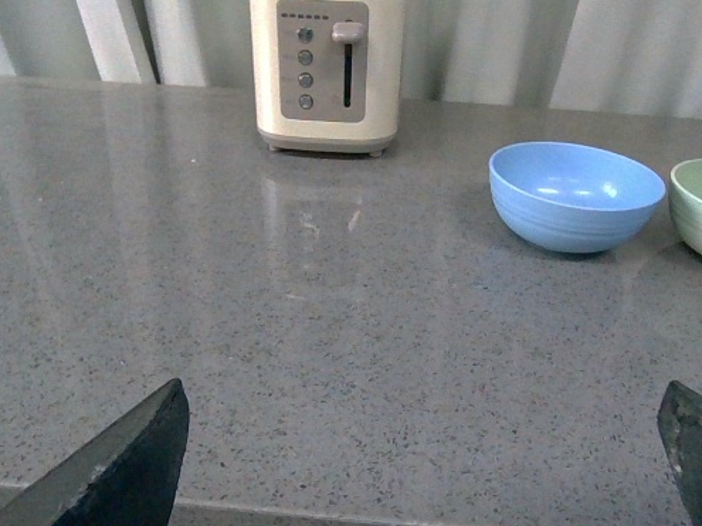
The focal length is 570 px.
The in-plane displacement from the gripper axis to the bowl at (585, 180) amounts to 18 centimeters right and 10 centimeters down.
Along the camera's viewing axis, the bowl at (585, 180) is 49 centimeters out.
